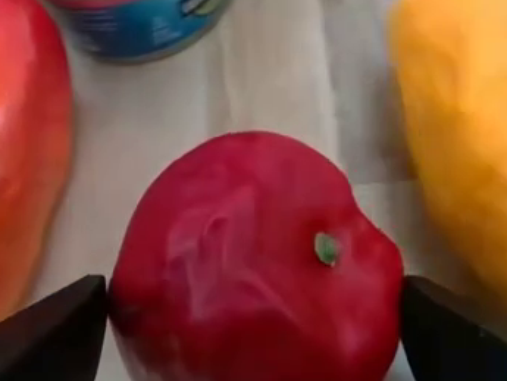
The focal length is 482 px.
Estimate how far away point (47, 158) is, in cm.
14.2
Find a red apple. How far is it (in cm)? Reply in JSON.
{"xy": [250, 280], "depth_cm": 8.5}
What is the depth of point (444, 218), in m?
0.119
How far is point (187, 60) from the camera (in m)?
0.179
